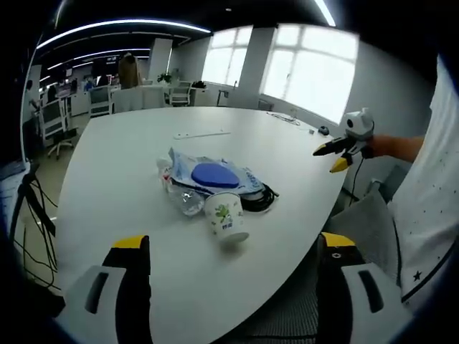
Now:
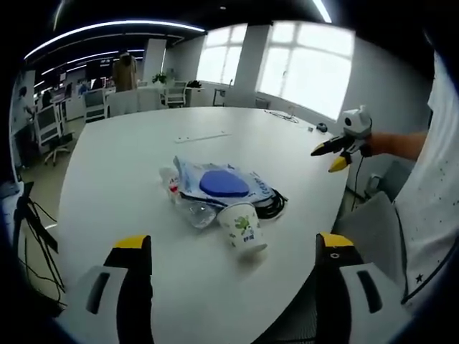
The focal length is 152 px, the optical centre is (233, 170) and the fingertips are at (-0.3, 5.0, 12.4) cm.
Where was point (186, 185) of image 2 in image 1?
[178, 173]
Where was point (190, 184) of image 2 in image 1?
[181, 172]
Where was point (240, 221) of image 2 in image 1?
[220, 210]
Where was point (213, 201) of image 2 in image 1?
[201, 189]
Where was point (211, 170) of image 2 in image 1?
[204, 162]
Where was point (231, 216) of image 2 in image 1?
[214, 204]
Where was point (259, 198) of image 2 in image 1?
[248, 190]
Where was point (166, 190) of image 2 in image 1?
[161, 179]
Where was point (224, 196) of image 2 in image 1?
[213, 186]
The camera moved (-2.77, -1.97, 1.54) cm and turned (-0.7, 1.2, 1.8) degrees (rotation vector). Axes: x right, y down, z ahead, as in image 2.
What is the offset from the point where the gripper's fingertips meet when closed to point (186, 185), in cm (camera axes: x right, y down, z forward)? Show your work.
Same point in image 1: (178, 173)
Lens distortion: too large to triangulate
Estimated depth ≈ 25.2 cm
Right of the camera ≈ -8.1 cm
Down from the camera ≈ 2.5 cm
Offset = (right, down, depth) - fingertips = (-8.1, 2.5, 25.2) - (-0.3, 5.0, 12.4) = (-7.8, -2.5, 12.8) cm
Between the fingers? no
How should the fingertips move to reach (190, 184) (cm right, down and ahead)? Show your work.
Same point in image 1: (181, 172)
Lens distortion: small
Without the rotation = (181, 172) rotated by (0.7, -1.2, -1.8) degrees = (177, 172)
Disparity in x = 177 - 190 = -13 px
Pixels from centre = 177 - 233 = -56 px
Depth = (focal length · move right - pixels from centre · move ahead) / disparity = (152 · (-2.77) - (-56) · 1.54) / (-13) = (-421.04 - (-86.24)) / (-13) = -334.8 / (-13) = 25.8 cm
Right of the camera ≈ -7.7 cm
Down from the camera ≈ 2.4 cm
Offset = (right, down, depth) - fingertips = (-7.7, 2.4, 25.8) - (-0.3, 5.0, 12.4) = (-7.4, -2.6, 13.4) cm
Between the fingers? no
